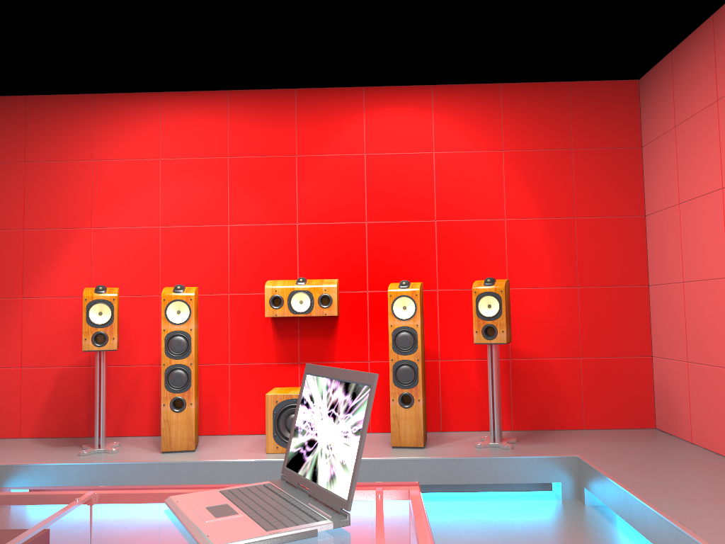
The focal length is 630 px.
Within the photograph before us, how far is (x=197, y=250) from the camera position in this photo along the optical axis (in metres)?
4.54

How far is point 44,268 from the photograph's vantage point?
4557 millimetres

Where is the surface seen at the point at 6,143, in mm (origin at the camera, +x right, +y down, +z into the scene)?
(-2620, -946, 4624)

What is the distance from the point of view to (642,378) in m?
4.42

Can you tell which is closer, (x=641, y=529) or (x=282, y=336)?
(x=641, y=529)

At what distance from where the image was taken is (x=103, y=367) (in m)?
4.00

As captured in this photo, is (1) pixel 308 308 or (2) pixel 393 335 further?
(1) pixel 308 308

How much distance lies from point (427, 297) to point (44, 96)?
3187mm

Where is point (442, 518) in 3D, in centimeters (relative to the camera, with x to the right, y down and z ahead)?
(42, 131, 333)

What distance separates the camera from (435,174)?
4.54 m

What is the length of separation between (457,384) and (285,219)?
1.70 metres

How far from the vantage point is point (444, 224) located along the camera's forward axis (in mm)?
4519

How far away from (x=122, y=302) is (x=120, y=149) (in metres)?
1.12

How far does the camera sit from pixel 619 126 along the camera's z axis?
454 cm

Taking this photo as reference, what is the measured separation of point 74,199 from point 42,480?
78.2 inches

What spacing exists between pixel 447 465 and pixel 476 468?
6.4 inches

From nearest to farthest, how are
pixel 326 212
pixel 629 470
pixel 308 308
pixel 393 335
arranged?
pixel 629 470 < pixel 393 335 < pixel 308 308 < pixel 326 212

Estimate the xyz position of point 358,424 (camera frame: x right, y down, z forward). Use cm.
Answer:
(-1, 30, 123)

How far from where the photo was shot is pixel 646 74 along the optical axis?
4.43 m

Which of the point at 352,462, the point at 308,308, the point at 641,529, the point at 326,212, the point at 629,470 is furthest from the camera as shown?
the point at 326,212

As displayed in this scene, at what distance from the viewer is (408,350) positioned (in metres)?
3.93

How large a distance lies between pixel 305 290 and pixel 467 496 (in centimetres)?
167

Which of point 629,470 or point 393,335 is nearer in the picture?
point 629,470
